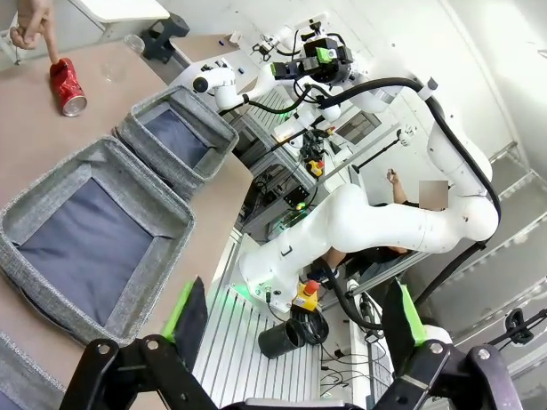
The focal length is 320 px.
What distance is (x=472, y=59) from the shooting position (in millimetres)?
2798

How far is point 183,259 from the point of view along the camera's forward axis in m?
0.58

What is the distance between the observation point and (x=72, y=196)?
17.43 inches

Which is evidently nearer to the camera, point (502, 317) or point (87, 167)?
point (87, 167)

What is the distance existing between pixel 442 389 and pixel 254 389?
2.353ft

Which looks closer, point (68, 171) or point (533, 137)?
point (68, 171)

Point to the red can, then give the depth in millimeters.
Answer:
(67, 88), 491 millimeters

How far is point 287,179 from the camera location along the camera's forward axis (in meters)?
2.03

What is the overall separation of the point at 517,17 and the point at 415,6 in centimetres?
120.2

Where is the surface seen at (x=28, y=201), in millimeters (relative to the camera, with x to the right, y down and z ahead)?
(-337, -6, 355)

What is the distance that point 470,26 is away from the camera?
2.47 meters

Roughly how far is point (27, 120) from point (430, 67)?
351.3 cm

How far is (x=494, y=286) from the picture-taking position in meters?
2.38

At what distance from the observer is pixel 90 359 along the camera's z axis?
3.31 inches

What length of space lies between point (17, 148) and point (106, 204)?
0.19 meters

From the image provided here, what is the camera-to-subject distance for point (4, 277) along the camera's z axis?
296 millimetres

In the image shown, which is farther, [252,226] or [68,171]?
[252,226]

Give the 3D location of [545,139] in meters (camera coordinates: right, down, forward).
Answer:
(2.813, -0.697, 2.443)
